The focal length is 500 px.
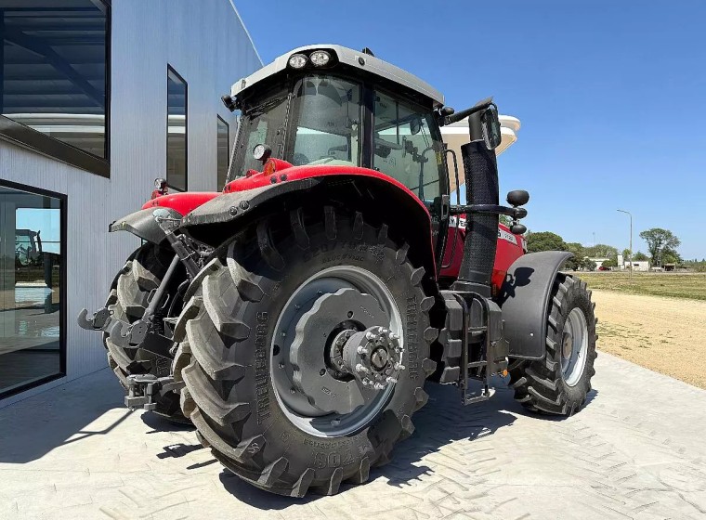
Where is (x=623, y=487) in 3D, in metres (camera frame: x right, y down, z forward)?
(1.61, 1.35, 2.97)

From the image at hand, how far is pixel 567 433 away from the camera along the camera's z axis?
393 cm

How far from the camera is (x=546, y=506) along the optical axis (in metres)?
2.70

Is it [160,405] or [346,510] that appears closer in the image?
[346,510]

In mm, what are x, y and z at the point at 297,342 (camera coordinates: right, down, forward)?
(-302, 449, 2727)

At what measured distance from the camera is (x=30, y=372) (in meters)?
6.28

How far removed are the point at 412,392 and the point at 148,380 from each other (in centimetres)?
166

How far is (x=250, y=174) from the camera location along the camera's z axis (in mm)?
3361

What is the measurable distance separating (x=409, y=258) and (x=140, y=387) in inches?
78.2

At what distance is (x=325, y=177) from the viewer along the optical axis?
105 inches

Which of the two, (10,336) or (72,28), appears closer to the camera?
(72,28)

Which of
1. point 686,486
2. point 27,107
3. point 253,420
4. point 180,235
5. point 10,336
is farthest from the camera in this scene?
point 10,336

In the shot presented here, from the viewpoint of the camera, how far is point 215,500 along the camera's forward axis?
8.86 ft

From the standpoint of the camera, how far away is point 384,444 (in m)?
2.98

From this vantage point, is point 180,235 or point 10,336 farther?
point 10,336

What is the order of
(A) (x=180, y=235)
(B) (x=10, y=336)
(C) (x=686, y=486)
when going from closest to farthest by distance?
(C) (x=686, y=486)
(A) (x=180, y=235)
(B) (x=10, y=336)

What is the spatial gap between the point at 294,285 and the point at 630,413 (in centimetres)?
359

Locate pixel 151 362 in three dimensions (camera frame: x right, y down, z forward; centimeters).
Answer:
(-153, 78, 379)

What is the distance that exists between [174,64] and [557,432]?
28.7 ft

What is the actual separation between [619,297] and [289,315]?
83.8 feet

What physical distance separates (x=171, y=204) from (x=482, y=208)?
7.94 ft

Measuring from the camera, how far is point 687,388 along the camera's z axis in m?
5.53

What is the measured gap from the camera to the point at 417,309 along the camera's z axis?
319 cm
